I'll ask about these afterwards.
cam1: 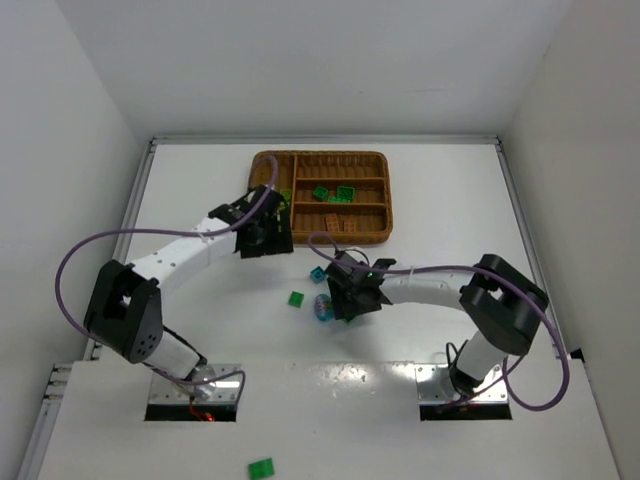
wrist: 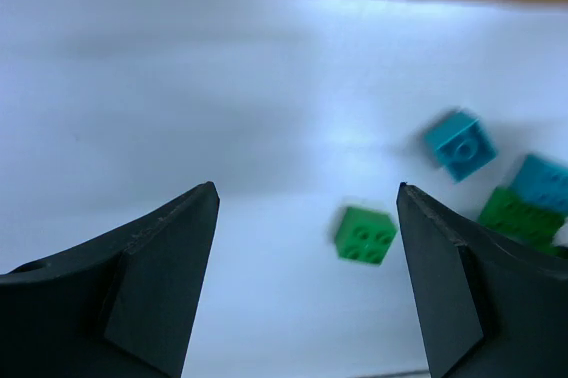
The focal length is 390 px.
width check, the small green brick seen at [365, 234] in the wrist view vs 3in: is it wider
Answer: no
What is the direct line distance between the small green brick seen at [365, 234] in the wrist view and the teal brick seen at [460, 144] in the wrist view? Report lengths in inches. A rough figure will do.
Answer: 3in
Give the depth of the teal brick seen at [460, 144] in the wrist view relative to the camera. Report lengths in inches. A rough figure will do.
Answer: 9in
